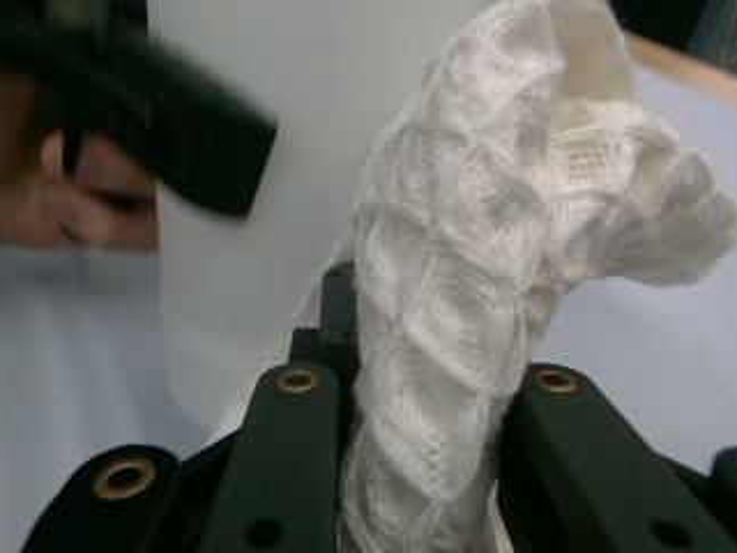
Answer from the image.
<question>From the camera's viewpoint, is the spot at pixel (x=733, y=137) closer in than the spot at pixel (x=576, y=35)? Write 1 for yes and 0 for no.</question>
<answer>0</answer>
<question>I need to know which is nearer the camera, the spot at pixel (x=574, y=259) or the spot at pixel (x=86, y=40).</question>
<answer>The spot at pixel (x=574, y=259).</answer>
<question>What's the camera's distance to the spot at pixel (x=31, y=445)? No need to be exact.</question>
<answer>19cm.</answer>
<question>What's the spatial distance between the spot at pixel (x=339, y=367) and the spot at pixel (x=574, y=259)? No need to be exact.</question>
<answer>4cm.</answer>
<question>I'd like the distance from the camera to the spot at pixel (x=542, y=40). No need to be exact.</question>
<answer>7cm.</answer>
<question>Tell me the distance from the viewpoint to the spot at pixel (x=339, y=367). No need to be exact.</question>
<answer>9cm.</answer>
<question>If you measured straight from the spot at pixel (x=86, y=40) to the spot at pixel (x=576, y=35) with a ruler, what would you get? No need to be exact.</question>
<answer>12cm.</answer>
